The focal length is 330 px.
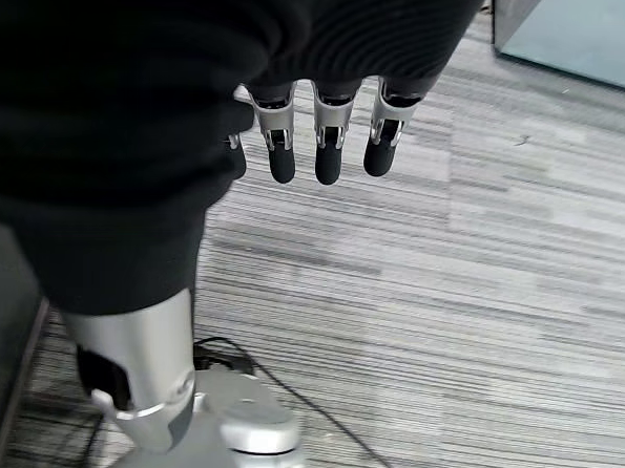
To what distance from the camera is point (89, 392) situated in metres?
0.066

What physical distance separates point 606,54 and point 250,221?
0.861m

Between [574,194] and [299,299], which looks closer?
[299,299]

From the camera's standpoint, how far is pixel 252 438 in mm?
276

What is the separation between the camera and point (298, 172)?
2.181 ft

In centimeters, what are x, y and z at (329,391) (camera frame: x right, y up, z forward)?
(2.7, -25.7, 52.8)

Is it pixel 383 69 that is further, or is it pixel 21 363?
pixel 21 363

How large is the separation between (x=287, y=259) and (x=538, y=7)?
2.355 ft

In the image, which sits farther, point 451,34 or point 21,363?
point 21,363

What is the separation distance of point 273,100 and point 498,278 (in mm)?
626

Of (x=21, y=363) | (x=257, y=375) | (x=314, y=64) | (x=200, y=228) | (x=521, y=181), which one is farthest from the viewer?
(x=521, y=181)

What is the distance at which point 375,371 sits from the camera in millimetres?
547

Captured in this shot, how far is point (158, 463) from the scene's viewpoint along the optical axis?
197 millimetres

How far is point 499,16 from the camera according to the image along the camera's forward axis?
848 mm

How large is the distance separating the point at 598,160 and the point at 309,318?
73.0 centimetres

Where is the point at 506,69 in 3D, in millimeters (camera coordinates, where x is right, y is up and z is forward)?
(456, 385, 822)

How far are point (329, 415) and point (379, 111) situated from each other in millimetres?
500

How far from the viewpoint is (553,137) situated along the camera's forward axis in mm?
766

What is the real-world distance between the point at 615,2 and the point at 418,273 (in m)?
0.634

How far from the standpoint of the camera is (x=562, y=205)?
0.704 metres

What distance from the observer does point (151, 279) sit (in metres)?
0.061

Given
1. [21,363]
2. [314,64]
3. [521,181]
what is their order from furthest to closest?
[521,181] → [21,363] → [314,64]

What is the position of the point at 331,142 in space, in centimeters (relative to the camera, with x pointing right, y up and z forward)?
(1.0, 5.0, 18.3)
